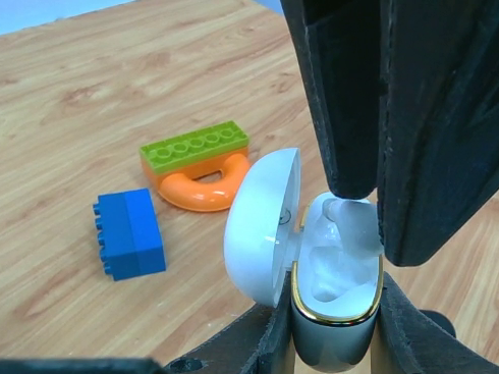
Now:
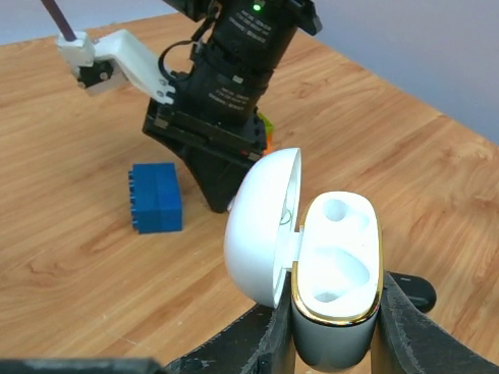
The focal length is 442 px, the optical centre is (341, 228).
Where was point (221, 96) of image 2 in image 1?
moved
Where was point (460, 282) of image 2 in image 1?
[481, 309]
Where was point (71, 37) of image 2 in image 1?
moved
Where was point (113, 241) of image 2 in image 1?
[56, 298]
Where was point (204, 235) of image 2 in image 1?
[169, 280]
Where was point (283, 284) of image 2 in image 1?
moved
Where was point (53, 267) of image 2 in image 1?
out of view
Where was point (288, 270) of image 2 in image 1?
moved
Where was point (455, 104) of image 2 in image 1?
hidden
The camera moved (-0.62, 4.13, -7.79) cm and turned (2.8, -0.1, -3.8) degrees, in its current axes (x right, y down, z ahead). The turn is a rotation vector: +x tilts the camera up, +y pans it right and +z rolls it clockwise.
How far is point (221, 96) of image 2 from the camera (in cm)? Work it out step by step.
Match in image 1: it moved, so can't triangulate
Estimated depth: about 34.6 cm
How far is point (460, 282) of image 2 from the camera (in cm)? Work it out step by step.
Match in image 1: (481, 309)
Lens distortion: small
Without the rotation = (481, 309) rotated by (-2.8, 0.1, 3.8) degrees = (477, 341)
Parallax in y = 341 - 282 = 59 px
Pixels from centre = 341 - 228 = 113 px
Depth = (focal length * move down - pixels from centre * move ahead) / parallax = (442 * 4.13 - 113 * (-7.79)) / 59 = (1825.46 - (-880.27)) / 59 = 2705.73 / 59 = 45.9 cm
